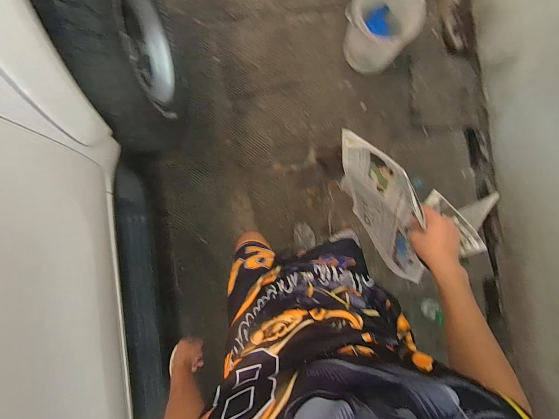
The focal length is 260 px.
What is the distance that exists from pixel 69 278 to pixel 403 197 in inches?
33.33

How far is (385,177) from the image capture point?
56.2cm

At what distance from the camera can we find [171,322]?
1359 mm

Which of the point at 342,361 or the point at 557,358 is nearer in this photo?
the point at 342,361

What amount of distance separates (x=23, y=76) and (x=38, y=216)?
12.24 inches

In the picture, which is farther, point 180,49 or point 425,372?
point 180,49

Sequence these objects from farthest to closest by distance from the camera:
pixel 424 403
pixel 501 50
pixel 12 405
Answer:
pixel 501 50 > pixel 12 405 > pixel 424 403

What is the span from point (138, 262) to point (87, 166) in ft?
1.318

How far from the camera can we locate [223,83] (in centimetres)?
143.7

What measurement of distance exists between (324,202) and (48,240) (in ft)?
3.684

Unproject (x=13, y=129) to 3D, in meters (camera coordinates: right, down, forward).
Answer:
(-0.574, -0.172, 0.570)

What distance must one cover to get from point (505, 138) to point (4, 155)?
180.9cm

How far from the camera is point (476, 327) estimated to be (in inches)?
15.59

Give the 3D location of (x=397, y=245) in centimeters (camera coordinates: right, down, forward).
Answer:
(28.6, 8.7, 64.0)

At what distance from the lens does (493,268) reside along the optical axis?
135.2 centimetres

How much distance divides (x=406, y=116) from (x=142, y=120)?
1316 mm

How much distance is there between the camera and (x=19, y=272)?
60.0 centimetres

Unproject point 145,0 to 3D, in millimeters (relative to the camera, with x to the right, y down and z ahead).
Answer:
(-548, -856, 1078)

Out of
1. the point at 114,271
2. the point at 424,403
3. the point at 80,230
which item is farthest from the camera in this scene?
the point at 114,271

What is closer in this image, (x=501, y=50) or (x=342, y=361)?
(x=342, y=361)

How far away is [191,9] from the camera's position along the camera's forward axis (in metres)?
1.395

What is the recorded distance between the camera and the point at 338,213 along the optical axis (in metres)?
1.400

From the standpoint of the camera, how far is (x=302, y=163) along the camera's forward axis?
1449mm
